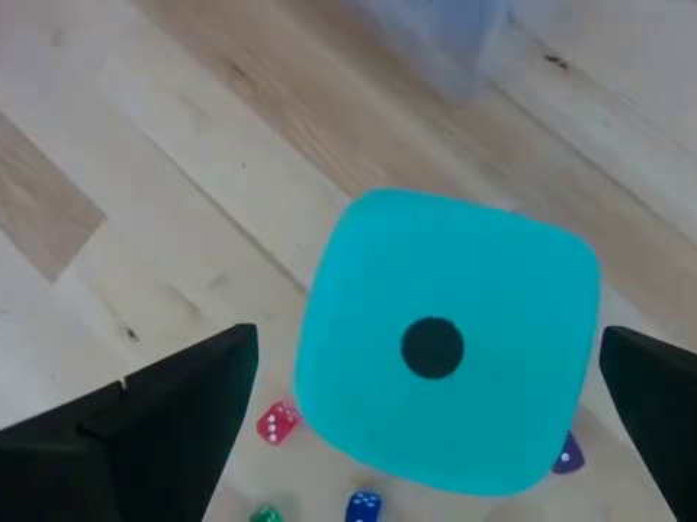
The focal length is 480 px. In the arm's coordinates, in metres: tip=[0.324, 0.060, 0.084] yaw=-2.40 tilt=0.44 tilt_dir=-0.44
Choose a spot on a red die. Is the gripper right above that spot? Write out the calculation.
Red die: at (278, 422)
Spot straight below the gripper: (439, 334)
Error right in the image ≈ -0.074 m
Error up in the image ≈ -0.046 m
Image right, in the arm's axes = (cos(yaw), sin(yaw)) = (cos(-2.40), sin(-2.40)) = (-0.737, -0.675)
Image up, in the arm's axes = (-sin(yaw), cos(yaw)) = (0.675, -0.737)
Move = error right × image right + error up × image up = -0.074 × (-0.737, -0.675) + (-0.046) × (0.675, -0.737) = (0.023, 0.084) m
Target = tip + move = (0.324, 0.060) + (0.023, 0.084) = (0.347, 0.144) m
Length of the move = √(0.023² + 0.084²) = 0.087 m
Lined up (within 0.02 m)? 0.087 ≥ 0.02, so no
